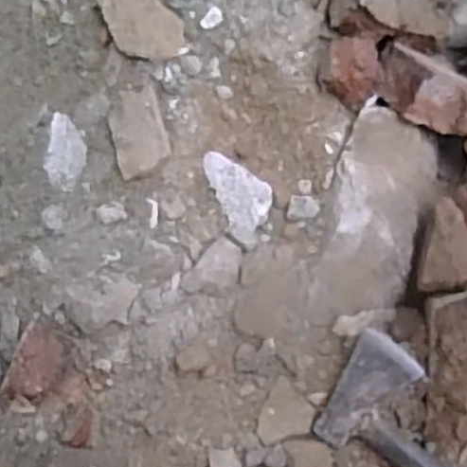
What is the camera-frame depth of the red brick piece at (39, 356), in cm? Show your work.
Edges: (48, 321), (13, 401)
Actual size across the view ≈ 7.1 cm
Apparent size = √((48 - 13)² + (401 - 321)²) = 87 px
Focal length ≈ 750 px
Distance from the camera = focal length × actual size / apparent size = 750 × 7.1 / 87 = 61.2 cm
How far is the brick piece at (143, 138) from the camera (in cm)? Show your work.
Edges: (123, 90), (149, 174)
Actual size across the view ≈ 7.5 cm
Apparent size = √((149 - 123)² + (174 - 90)²) = 88 px
Distance from the camera = focal length × actual size / apparent size = 750 × 7.5 / 88 = 63.9 cm
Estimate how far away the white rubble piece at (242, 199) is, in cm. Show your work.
Edges: (212, 151), (250, 248)
Actual size across the view ≈ 8.9 cm
Apparent size = √((250 - 212)² + (248 - 151)²) = 104 px
Distance from the camera = focal length × actual size / apparent size = 750 × 8.9 / 104 = 64.2 cm
